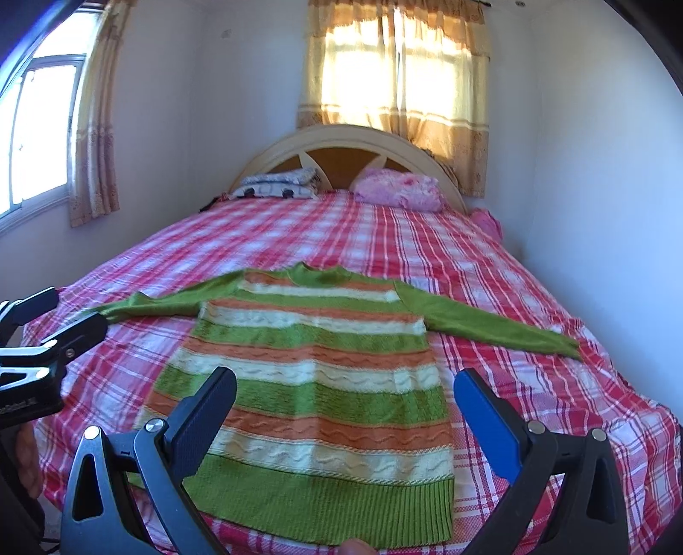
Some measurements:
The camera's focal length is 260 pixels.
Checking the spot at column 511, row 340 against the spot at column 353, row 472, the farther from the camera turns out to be the spot at column 511, row 340.
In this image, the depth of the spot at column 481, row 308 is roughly 52.9 cm.
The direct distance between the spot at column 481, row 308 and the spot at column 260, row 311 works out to 46.4 cm.
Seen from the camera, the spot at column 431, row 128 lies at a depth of 158.2 cm.
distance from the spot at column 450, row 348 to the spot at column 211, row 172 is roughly 231.2 cm
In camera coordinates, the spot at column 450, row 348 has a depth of 39.6 cm.
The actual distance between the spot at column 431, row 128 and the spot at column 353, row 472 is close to 205.8 cm.
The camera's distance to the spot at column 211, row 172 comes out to 190.3 cm.
